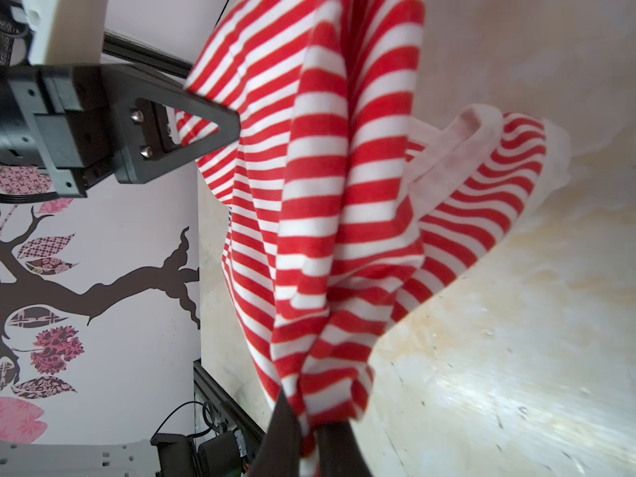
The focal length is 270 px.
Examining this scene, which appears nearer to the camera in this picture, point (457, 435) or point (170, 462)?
point (457, 435)

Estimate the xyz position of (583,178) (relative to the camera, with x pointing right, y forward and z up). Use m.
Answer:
(0.131, 0.134, 0.028)

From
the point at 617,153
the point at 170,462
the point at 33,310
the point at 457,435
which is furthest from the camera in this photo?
the point at 33,310

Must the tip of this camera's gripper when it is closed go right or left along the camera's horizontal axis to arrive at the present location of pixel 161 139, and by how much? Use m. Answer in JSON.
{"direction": "left", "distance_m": 0.111}

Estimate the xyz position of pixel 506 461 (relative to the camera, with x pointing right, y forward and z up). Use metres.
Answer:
(0.110, 0.165, -0.122)

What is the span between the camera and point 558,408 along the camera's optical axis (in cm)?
14.6

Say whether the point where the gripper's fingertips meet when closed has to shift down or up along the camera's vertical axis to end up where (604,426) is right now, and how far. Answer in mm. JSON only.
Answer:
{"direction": "down", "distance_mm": 36}

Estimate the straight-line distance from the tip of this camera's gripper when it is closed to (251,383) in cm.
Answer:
39.2

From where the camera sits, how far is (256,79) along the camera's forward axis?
0.111 meters

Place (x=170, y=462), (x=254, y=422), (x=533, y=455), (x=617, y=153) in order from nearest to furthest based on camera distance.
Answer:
(x=617, y=153), (x=533, y=455), (x=170, y=462), (x=254, y=422)

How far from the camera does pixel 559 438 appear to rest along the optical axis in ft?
0.480

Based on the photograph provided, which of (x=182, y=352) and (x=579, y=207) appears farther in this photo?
(x=182, y=352)

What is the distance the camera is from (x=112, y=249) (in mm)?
601

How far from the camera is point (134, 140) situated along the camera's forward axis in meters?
0.172

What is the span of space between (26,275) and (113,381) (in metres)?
0.273

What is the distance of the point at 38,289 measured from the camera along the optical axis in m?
0.522

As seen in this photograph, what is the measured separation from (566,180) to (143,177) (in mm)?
254

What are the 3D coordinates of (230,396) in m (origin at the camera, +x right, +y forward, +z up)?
(-0.164, 0.506, -0.276)

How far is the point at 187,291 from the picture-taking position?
69.9cm

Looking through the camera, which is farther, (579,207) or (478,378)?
(478,378)

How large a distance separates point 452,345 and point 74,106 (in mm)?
267

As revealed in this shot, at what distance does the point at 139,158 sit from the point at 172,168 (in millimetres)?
21

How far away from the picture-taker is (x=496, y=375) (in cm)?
16.7

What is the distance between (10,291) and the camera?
497mm

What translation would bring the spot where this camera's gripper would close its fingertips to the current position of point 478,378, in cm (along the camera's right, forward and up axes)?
(10.5, 7.8, -3.5)

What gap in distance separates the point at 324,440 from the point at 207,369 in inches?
25.16

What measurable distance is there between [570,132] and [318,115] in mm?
147
